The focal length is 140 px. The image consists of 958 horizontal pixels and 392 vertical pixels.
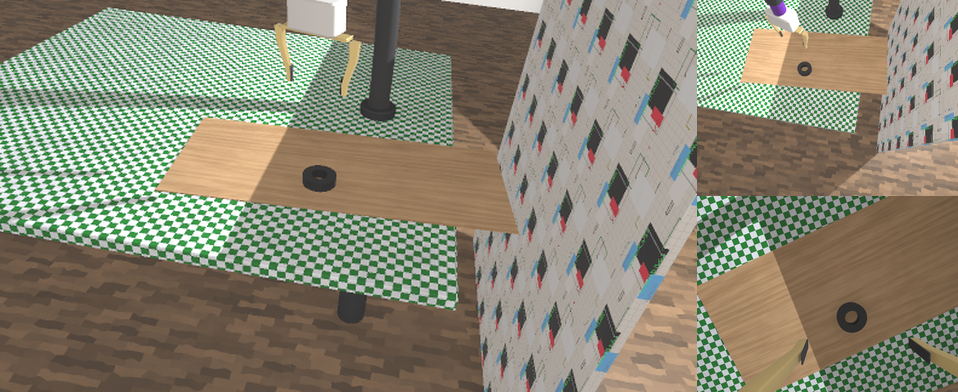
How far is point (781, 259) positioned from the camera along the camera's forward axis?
12.87 inches

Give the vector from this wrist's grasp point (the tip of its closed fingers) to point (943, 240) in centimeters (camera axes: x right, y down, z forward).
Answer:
(23.5, -17.3, 18.3)

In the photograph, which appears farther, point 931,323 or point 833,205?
point 931,323

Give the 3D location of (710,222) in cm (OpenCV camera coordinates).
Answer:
(-26.0, -15.8, 32.0)

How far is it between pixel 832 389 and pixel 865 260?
12.57 inches

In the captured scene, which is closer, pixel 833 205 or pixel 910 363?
pixel 833 205

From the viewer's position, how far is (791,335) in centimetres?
33.9

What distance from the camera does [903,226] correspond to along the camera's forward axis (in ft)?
1.078

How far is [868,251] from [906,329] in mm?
207

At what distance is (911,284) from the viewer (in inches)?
13.29

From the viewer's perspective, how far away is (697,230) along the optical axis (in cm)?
32.1

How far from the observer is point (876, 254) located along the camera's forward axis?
0.331 metres

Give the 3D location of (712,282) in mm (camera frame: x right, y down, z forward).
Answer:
(-260, -25, 327)

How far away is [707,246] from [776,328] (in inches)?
9.47

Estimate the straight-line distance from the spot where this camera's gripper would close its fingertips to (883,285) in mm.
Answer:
222

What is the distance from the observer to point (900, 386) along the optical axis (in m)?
0.356

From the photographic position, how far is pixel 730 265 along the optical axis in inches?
12.88

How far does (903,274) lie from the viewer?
0.336m

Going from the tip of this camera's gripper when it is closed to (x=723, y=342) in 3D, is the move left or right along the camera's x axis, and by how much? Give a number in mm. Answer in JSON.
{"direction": "left", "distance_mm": 276}

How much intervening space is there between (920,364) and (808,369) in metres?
0.274

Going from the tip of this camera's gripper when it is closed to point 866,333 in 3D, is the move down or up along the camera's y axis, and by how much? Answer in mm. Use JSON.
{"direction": "down", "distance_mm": 43}

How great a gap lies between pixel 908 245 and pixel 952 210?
0.418 ft

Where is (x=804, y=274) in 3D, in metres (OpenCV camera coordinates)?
(-0.053, -0.043, 0.330)

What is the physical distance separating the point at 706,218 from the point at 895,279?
0.448m
